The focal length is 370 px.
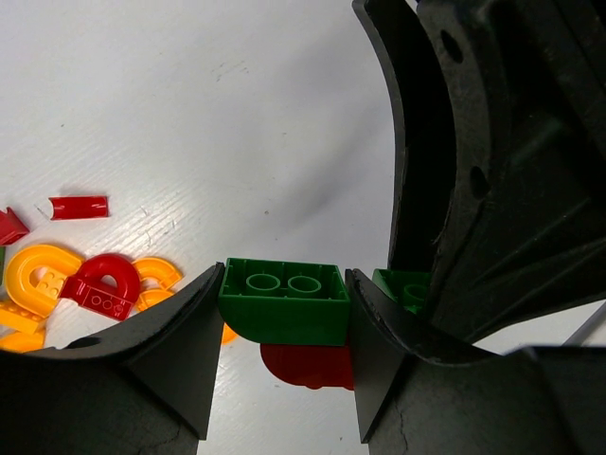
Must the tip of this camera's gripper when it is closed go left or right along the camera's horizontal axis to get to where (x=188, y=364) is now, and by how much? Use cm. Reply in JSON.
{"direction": "left", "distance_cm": 2.5}

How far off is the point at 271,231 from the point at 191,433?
0.201 metres

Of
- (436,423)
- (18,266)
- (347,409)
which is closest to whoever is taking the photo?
(436,423)

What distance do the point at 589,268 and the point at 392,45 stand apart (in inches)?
3.61

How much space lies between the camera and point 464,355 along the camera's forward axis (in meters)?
0.067

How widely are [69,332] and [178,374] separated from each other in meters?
0.231

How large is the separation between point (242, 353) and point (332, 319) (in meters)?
0.185

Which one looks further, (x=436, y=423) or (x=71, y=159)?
(x=71, y=159)

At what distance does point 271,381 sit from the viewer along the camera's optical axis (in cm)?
30.1

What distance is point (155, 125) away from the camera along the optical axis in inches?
10.89

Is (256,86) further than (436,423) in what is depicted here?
Yes

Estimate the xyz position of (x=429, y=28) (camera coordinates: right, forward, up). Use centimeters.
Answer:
(2.7, 7.8, 4.3)

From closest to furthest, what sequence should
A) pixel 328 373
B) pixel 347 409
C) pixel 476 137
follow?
pixel 476 137
pixel 328 373
pixel 347 409

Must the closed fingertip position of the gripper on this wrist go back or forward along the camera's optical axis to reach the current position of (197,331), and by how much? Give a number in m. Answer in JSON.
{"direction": "back", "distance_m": 0.042}

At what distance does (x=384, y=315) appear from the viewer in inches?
3.77

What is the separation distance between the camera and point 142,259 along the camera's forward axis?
0.274m

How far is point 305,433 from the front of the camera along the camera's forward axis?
0.308m

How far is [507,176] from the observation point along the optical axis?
93 mm

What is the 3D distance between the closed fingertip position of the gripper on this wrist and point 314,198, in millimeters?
160

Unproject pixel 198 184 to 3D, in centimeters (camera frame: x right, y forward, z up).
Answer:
(-7.9, 28.4, 3.5)

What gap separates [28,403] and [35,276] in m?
0.265

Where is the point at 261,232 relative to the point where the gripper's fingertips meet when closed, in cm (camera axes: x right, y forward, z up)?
(-2.6, 14.6, 1.5)

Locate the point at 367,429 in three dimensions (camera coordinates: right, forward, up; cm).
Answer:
(2.0, 10.9, -5.9)

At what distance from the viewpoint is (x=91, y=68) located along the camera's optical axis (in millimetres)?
266

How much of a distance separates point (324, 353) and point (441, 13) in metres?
0.113

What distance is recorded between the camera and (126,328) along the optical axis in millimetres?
84

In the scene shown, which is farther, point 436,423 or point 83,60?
point 83,60
